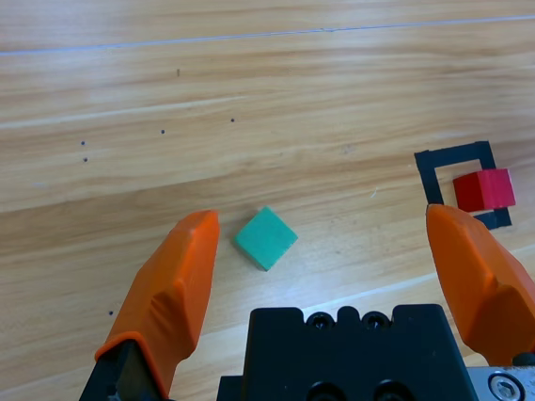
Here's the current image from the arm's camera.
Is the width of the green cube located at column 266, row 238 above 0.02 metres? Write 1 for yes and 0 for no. 1
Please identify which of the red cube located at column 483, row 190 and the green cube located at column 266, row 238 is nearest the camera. The green cube
